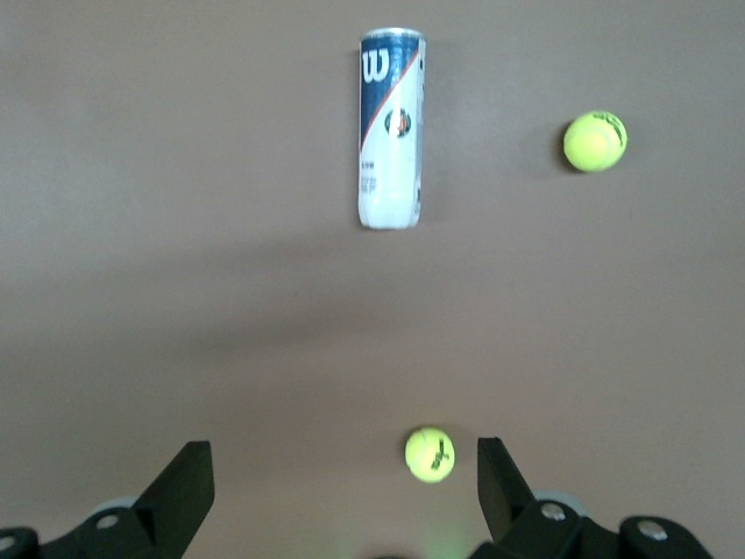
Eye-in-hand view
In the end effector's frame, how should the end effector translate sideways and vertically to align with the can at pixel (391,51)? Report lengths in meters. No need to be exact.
right by 0.03, up by 0.26
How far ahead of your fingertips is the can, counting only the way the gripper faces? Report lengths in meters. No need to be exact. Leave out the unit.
0.34
